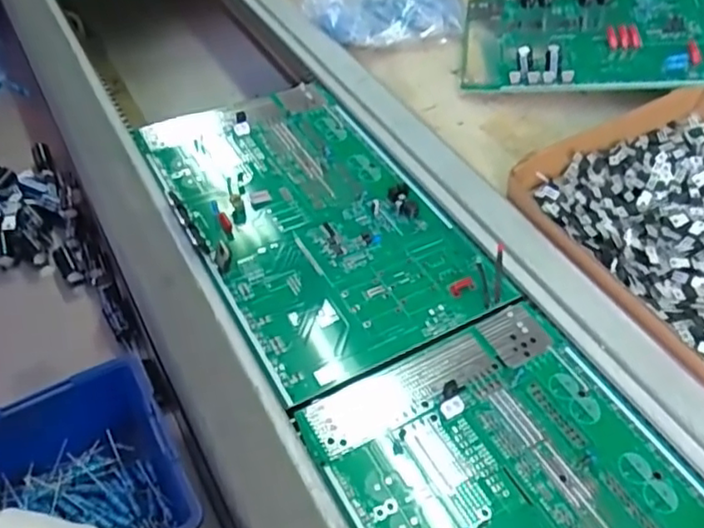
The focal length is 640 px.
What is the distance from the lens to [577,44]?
641mm

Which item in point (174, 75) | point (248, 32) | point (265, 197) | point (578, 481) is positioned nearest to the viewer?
point (578, 481)

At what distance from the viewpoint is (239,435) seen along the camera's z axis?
0.362m

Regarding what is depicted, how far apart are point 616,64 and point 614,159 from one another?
0.150m

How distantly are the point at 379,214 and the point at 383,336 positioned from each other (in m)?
0.116

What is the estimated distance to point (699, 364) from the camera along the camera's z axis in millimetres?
401

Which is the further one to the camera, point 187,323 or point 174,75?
point 174,75

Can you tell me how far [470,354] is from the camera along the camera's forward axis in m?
0.419

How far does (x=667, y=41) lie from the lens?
0.617 meters

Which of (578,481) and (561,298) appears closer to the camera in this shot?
(578,481)

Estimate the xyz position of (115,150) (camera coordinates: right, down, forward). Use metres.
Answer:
(-0.195, -0.094, 0.529)

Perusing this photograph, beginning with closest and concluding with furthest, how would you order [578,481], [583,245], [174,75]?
[578,481]
[583,245]
[174,75]

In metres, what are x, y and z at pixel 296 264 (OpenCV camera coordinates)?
(-0.040, 0.000, 0.468)

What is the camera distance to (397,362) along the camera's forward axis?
0.414 m

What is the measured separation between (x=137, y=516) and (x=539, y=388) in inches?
9.98

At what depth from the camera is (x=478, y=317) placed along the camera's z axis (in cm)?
44.1

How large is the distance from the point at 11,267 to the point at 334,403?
0.311 m

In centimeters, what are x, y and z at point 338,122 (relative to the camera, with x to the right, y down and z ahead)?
(-1.3, -13.2, 59.0)

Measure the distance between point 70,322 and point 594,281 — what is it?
400mm

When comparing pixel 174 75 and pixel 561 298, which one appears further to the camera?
pixel 174 75

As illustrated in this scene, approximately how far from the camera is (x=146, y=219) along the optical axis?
484mm

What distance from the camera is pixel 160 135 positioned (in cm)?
61.2

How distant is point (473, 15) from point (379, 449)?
0.535 metres
